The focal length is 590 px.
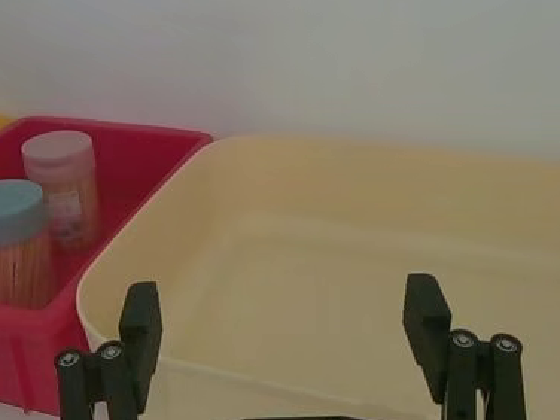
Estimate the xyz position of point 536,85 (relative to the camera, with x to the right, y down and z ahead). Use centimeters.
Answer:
(17.8, -8.7, 40.7)

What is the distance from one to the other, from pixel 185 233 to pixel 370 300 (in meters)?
0.134

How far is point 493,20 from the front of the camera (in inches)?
15.46

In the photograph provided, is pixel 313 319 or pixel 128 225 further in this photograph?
pixel 313 319

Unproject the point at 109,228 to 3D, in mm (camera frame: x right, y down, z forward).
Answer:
(-137, 15, 467)

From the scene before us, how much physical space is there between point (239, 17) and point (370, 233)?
19.4 cm

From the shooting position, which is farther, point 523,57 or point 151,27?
point 151,27

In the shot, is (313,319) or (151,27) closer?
(313,319)

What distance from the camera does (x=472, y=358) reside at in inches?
5.84

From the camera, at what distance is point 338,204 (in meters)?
0.461

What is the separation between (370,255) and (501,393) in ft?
1.020

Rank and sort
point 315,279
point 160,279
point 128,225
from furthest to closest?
point 315,279 → point 160,279 → point 128,225

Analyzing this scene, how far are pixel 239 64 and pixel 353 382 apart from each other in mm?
249

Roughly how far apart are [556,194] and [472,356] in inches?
12.34

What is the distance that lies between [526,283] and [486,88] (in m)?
0.139

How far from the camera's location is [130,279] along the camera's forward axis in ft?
1.090

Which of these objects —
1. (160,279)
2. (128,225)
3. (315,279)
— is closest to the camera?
(128,225)

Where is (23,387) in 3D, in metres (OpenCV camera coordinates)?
(-0.132, 0.091, 0.302)

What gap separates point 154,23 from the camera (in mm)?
452

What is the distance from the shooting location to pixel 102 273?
1.000 ft

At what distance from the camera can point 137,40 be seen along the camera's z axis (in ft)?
1.519

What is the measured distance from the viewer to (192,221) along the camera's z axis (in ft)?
1.361

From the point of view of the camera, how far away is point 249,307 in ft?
1.312
